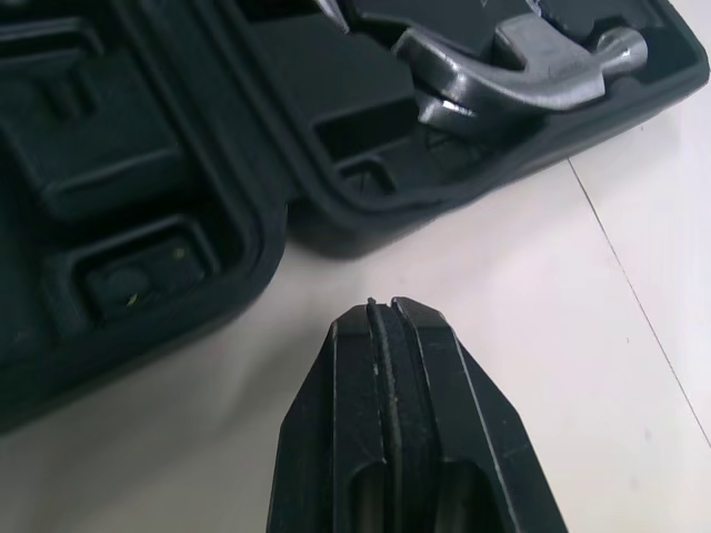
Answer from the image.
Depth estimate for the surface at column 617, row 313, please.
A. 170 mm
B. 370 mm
A

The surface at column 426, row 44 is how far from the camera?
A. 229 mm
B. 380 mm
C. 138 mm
C

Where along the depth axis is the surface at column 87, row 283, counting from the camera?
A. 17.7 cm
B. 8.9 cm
B

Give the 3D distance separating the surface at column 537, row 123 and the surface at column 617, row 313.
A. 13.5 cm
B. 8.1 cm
B

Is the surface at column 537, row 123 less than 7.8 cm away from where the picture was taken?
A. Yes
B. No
B

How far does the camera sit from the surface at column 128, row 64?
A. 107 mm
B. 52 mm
A

